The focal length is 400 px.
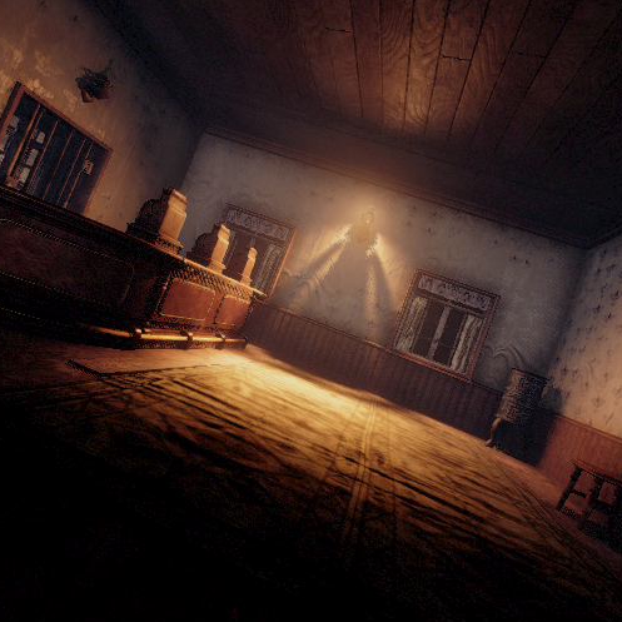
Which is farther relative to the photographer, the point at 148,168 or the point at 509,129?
the point at 148,168

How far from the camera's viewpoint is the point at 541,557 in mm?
2407

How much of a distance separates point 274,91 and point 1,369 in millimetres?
5475

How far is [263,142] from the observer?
8.14m

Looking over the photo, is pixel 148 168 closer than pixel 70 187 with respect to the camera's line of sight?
No

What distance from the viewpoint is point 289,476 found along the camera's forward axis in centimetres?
218

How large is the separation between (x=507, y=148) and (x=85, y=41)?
5.87 metres

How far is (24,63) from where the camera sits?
482 cm

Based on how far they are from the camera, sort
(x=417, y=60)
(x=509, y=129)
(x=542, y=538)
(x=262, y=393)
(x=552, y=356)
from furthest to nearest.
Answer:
(x=552, y=356), (x=509, y=129), (x=417, y=60), (x=262, y=393), (x=542, y=538)

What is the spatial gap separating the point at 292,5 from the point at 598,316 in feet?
18.8

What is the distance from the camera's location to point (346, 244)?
773 centimetres

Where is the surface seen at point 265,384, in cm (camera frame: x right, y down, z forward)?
(-48, 78, 430)

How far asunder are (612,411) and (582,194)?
3.05 m

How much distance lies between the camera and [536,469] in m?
5.74

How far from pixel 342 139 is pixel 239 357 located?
4077 millimetres

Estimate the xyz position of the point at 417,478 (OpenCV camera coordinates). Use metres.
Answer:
(0.80, 1.26, 3.03)

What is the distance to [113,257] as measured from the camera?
3.49 metres

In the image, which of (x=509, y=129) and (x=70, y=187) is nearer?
(x=509, y=129)

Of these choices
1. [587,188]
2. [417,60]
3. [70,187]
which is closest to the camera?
[417,60]

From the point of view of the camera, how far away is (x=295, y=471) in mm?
2276

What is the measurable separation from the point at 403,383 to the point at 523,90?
4866 millimetres

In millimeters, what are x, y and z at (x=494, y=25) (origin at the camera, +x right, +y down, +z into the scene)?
(1670, -2594, 3495)

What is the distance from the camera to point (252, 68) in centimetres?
572
